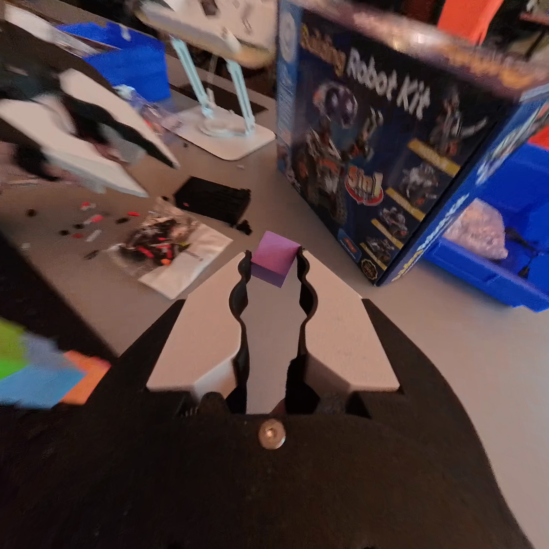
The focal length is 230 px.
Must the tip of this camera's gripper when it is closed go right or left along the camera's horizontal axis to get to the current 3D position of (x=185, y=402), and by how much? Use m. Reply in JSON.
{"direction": "left", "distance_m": 0.023}

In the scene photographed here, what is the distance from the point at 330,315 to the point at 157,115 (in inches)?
23.04

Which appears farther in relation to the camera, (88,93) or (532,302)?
(532,302)

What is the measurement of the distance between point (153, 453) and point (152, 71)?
2.485 ft

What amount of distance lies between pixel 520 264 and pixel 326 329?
1.419ft

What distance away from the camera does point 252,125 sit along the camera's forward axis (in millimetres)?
503

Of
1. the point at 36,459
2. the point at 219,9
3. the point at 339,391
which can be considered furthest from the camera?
the point at 219,9

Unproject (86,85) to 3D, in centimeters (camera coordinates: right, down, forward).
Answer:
(-15.4, -15.5, 18.9)

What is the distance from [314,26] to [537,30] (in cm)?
438.5

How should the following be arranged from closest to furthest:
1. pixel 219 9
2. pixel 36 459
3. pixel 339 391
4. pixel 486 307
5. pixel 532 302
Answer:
pixel 339 391 → pixel 36 459 → pixel 532 302 → pixel 486 307 → pixel 219 9

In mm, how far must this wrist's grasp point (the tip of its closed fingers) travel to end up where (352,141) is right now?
190

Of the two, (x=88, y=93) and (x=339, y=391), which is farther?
(x=88, y=93)

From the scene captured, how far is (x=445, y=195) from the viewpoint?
0.190 metres

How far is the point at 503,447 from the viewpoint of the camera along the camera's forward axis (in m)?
0.228

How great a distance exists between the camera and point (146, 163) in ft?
1.428

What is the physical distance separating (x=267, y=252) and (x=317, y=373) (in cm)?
8.9

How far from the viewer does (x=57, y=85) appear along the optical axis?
187 millimetres

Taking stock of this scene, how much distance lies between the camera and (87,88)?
0.188m

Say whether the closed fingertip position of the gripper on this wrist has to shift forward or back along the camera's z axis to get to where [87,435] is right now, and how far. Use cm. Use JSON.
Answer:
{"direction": "back", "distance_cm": 10.0}

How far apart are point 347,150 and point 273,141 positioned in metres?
0.316

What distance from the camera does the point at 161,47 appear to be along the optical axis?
0.530 metres

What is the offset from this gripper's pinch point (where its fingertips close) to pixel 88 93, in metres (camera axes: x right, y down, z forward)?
(-0.152, -0.133, 0.035)

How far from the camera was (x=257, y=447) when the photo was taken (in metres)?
0.047

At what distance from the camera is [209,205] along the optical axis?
1.158 ft

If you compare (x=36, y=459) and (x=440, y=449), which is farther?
(x=36, y=459)

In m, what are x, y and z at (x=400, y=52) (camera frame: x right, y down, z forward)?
(0.098, -0.173, 0.180)

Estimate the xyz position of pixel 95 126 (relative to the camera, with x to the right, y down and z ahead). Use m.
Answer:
(-0.161, -0.134, 0.208)
